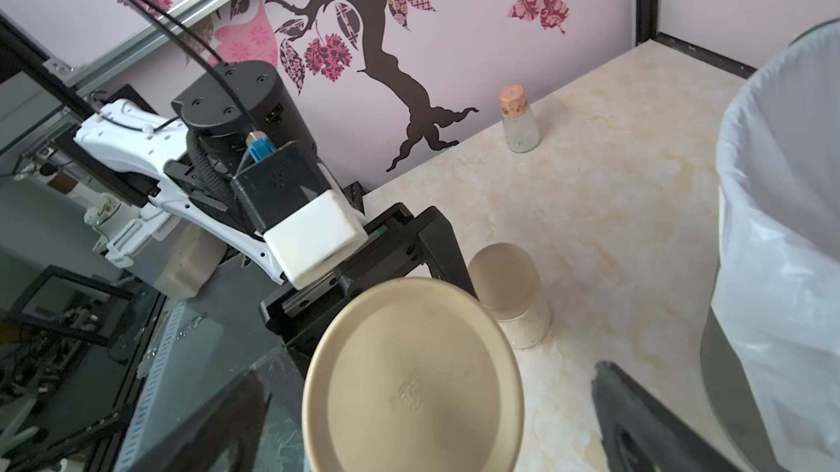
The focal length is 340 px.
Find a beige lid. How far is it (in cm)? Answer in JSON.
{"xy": [411, 394], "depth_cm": 12.5}
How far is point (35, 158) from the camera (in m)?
0.700
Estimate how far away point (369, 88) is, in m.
0.699
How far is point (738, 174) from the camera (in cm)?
17.4
